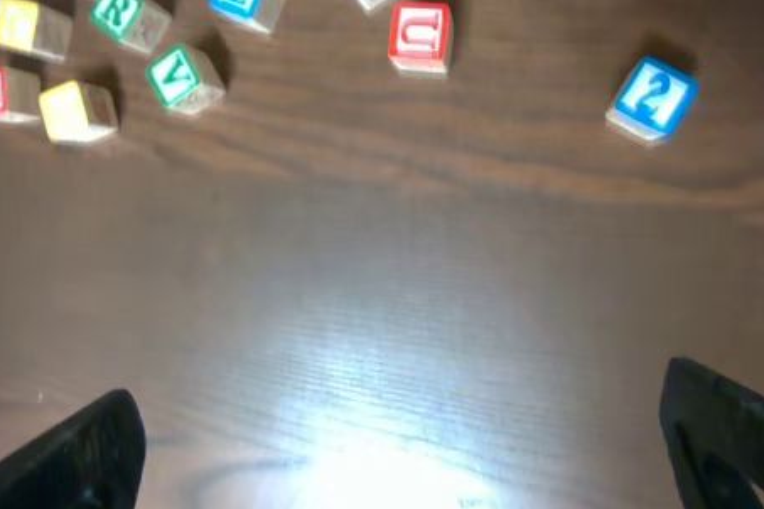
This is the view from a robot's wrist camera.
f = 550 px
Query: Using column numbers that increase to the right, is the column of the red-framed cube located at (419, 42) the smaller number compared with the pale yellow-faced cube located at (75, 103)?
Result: No.
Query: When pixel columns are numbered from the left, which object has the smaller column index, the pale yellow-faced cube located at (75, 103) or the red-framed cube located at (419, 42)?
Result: The pale yellow-faced cube.
